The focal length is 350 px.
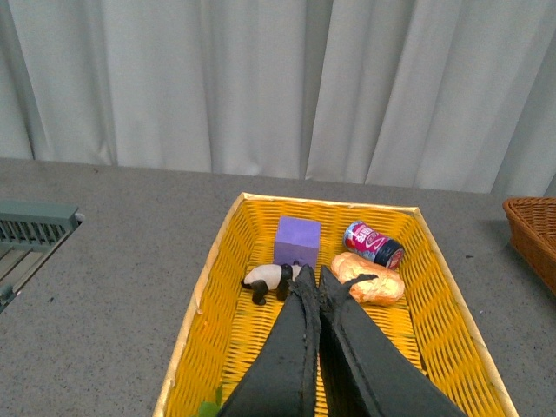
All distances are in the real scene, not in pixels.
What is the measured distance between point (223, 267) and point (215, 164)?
1.166 ft

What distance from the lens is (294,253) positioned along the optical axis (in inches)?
17.80

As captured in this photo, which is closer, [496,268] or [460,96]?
[496,268]

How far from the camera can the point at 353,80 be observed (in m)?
0.614

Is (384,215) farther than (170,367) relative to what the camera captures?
Yes

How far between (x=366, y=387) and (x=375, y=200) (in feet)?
2.136

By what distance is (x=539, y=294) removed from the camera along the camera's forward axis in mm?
496

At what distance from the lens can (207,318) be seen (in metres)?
0.365

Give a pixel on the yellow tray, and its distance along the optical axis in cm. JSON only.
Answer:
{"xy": [209, 296], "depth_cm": 38.4}

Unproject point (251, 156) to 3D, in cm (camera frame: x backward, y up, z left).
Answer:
(-72.0, 11.8, 5.4)

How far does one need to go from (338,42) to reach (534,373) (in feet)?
1.761

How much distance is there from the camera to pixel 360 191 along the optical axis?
0.710 metres

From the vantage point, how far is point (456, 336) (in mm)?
363

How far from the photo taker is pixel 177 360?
0.300 m

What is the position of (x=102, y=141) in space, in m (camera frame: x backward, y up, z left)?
(-0.738, 0.155, 0.376)

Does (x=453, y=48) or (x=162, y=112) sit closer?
(x=453, y=48)

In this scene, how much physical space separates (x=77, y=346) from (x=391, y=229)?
1.476 ft

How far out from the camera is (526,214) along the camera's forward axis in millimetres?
598
